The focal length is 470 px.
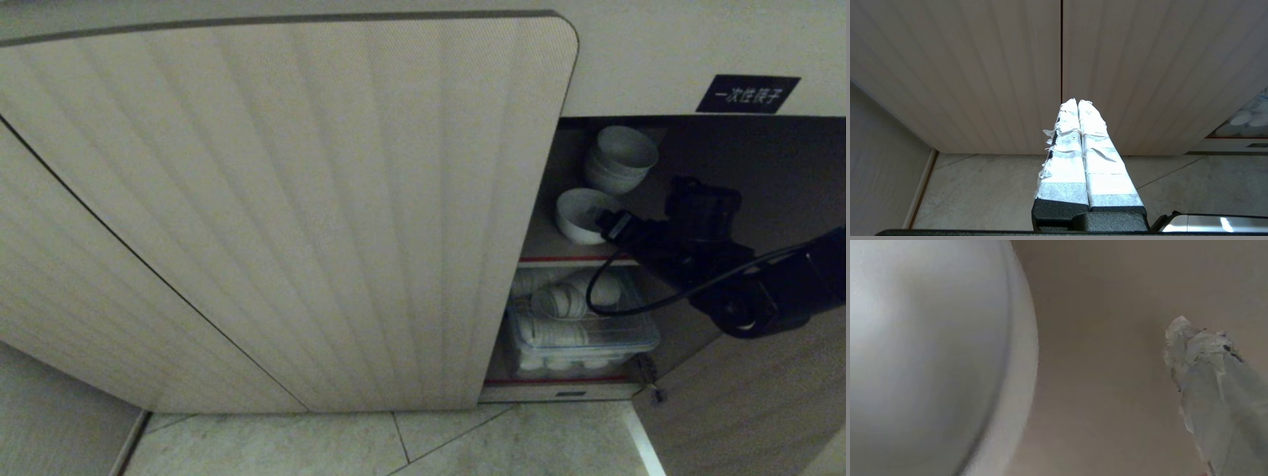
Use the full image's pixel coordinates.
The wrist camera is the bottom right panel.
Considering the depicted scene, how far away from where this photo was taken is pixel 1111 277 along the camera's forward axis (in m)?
0.181

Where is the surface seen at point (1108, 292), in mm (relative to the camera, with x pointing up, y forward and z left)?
(24, 180, -17)

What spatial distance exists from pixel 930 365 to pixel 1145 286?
0.081 m

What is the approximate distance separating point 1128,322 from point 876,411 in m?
0.092

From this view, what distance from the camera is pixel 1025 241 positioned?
19.5 centimetres

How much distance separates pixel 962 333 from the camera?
0.481ft

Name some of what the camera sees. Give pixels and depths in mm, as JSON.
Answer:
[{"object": "bowl", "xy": [871, 338], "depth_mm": 149}]

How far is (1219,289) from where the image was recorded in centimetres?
16.9

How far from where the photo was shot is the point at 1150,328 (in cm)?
17.2

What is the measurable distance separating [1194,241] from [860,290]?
0.116 meters

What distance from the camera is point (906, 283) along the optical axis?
148 millimetres

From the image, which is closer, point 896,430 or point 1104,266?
point 896,430

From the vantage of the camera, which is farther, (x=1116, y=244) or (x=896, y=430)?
(x=1116, y=244)

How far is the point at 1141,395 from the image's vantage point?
0.544ft

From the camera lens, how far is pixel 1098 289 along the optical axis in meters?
0.181

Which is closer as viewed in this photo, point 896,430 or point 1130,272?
point 896,430

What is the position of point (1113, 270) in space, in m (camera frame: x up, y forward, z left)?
(0.032, 0.181, -0.019)

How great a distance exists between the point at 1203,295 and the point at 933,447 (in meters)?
0.102
